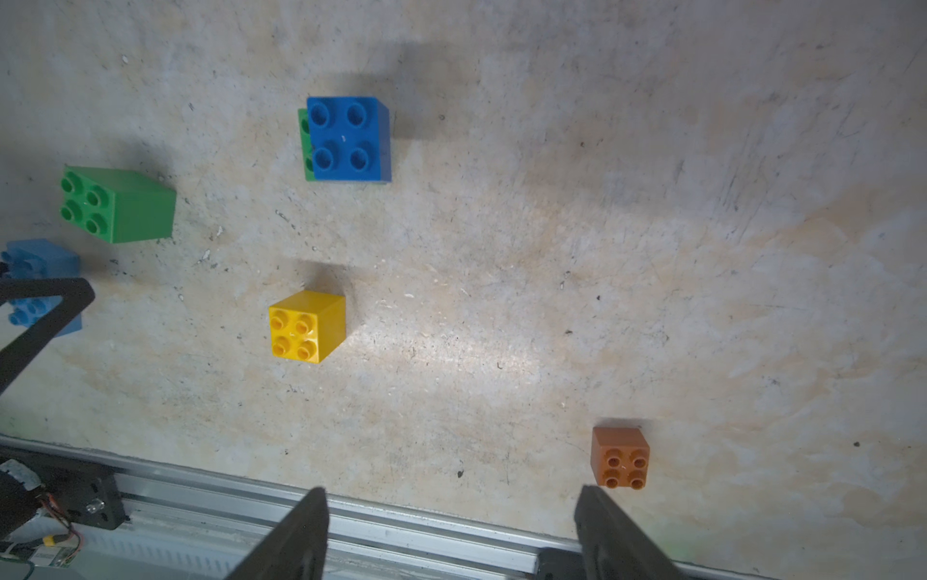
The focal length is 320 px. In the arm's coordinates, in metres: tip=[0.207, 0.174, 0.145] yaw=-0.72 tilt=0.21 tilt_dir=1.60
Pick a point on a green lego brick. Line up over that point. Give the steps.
Green lego brick: at (117, 204)
Spot straight below the gripper: (488, 322)
Error right in the picture ≈ -0.222 m
Error up in the picture ≈ 0.071 m
Picture right, in the arm's axes = (cos(yaw), sin(yaw)) = (cos(-0.72), sin(-0.72)) = (0.752, -0.659)
Picture up, in the arm's axes = (-sin(yaw), cos(yaw)) = (0.659, 0.752)
Move = error right × picture right + error up × picture up = -0.222 × (0.752, -0.659) + 0.071 × (0.659, 0.752) = (-0.120, 0.200) m
Goal = tip + move = (0.207, 0.174) + (-0.120, 0.200) = (0.087, 0.374) m
Length of the move = √((-0.120)² + 0.200²) = 0.233 m
Lined up already (within 0.02 m)? 0.233 ≥ 0.02, so no
